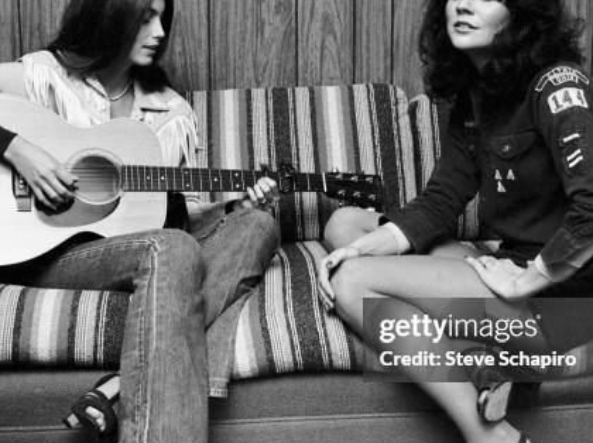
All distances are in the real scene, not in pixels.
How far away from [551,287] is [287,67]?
1.24m

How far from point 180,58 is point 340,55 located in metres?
0.47

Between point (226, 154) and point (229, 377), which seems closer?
point (229, 377)

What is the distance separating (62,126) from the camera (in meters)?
1.90

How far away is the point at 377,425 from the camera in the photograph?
1785 millimetres

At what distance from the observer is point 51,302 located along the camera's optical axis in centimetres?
169

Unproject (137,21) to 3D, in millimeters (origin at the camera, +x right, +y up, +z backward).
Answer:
(-367, 462, -2048)

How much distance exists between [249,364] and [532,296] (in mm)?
546

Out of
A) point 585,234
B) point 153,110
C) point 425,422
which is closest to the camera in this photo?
point 585,234

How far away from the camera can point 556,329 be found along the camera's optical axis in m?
1.64

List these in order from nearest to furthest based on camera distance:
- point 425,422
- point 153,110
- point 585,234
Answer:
point 585,234
point 425,422
point 153,110

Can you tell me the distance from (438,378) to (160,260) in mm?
568

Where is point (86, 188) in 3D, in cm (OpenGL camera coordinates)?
(-44, 7, -187)

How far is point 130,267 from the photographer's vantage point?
5.60 ft

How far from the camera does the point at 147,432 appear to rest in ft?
4.92

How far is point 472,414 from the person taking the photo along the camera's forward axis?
164 centimetres

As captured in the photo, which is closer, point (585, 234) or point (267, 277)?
point (585, 234)

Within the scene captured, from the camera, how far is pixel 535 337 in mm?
1634

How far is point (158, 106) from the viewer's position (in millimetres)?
2158

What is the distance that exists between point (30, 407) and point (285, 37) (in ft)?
4.36

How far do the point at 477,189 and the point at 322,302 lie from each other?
17.9 inches

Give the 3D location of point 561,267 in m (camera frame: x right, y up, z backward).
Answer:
(0.46, -0.08, -1.55)
